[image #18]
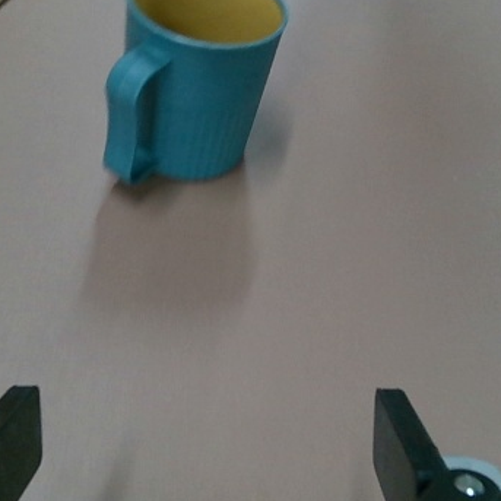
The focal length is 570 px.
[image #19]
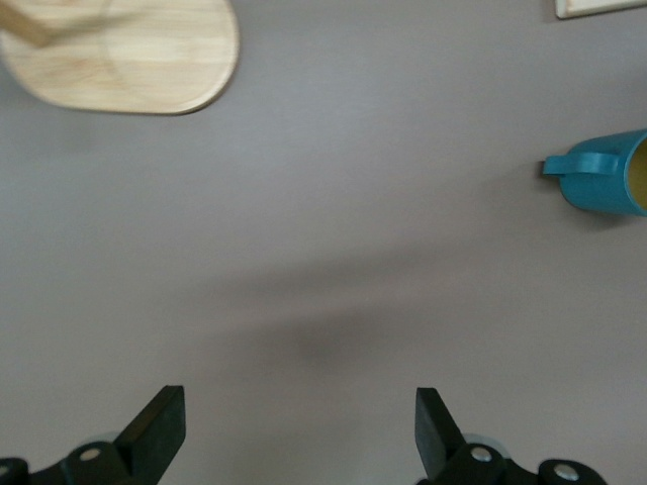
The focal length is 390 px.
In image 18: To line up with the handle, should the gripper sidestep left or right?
left
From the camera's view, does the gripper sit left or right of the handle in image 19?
left
